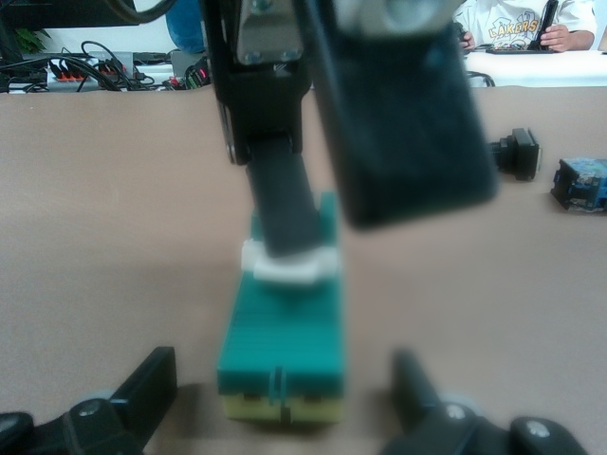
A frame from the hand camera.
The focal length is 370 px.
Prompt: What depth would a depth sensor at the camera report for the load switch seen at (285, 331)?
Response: 137 millimetres

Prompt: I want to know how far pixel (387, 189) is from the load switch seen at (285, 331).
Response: 82 millimetres

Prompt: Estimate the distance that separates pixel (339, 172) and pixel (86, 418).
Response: 97 millimetres

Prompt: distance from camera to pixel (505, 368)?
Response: 156 millimetres

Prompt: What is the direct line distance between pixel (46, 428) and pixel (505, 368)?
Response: 168 millimetres

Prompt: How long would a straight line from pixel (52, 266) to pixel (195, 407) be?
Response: 143 millimetres

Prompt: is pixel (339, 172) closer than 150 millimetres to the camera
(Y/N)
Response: Y

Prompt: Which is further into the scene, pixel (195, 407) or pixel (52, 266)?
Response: pixel (52, 266)

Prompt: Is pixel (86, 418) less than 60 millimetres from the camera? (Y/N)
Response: N

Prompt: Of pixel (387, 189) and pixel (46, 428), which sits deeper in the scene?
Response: pixel (46, 428)

